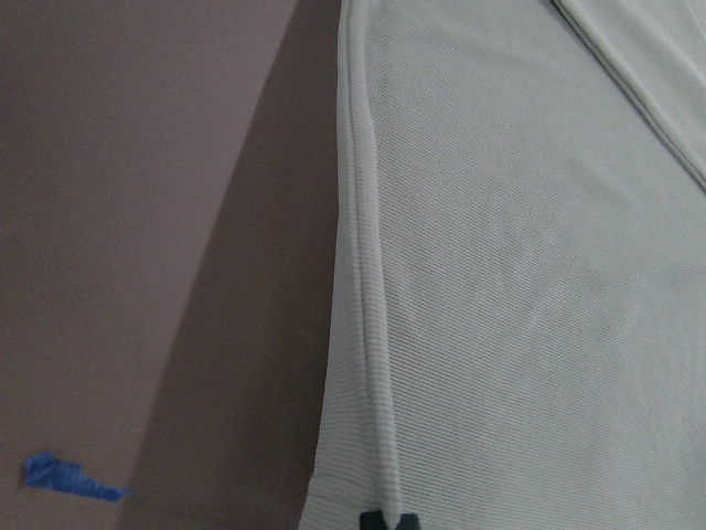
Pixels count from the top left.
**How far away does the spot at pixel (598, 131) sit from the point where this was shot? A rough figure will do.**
37 centimeters

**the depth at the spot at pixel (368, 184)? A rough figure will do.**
22 centimeters

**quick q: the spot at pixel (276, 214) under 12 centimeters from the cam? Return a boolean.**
false

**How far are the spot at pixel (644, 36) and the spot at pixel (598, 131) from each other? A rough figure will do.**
11 centimeters

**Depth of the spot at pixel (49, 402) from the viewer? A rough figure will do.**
19 centimeters

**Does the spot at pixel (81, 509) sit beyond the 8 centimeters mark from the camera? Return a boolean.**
true

